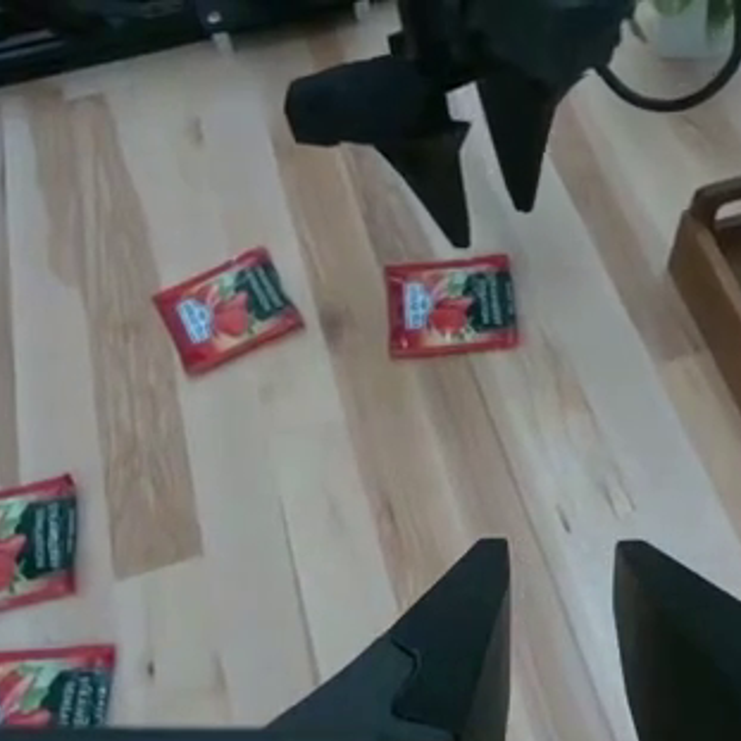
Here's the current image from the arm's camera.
**Question:** I need the width of the red square strawberry tea sachet at (451, 306). A rough figure will do.
**Answer:** approx. 3in

**Question:** In the actual world, the red square strawberry tea sachet at (451, 306) is how far from the wooden box at (715, 275)? A rough figure will do.
**Answer:** approx. 6in

**Question:** Find the distance between the red square strawberry tea sachet at (451, 306) and the camera. A rough figure will do.
**Answer:** approx. 18in

**Question:** What's the depth of the wooden box in this frame? A rough figure will do.
**Answer:** approx. 16in

